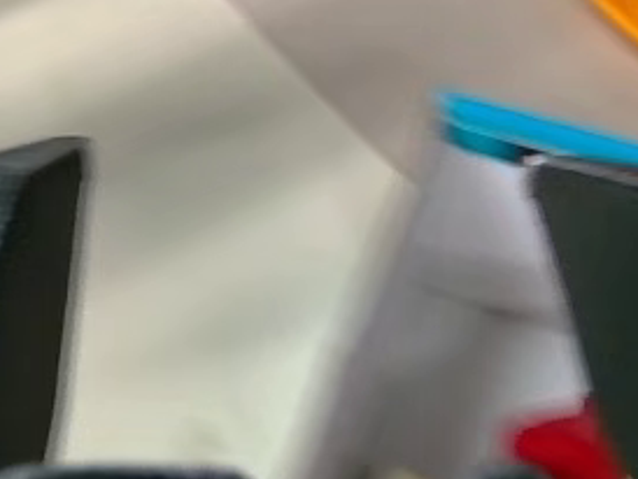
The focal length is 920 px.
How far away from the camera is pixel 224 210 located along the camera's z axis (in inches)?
13.08

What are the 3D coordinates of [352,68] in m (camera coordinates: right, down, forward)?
(0.014, -0.070, 0.371)

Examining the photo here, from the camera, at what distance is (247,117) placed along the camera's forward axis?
0.36 m

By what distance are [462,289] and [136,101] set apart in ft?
0.50

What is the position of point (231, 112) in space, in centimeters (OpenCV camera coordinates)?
(-3.4, -5.0, 35.9)

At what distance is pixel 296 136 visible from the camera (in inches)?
13.89

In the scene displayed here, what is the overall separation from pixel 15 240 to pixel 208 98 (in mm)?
293

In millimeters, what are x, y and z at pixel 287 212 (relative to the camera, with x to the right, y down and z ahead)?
(-11, -10, 332)

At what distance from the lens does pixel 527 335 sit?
292mm

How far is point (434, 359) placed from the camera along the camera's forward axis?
0.935 feet

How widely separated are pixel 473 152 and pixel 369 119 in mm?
107

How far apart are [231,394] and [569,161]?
0.647 feet

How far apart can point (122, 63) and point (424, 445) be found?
199 millimetres

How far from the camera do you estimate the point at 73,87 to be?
1.199 ft

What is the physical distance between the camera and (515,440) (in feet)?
0.80

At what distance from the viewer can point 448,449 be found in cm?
27.1

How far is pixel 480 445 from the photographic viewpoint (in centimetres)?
27.1
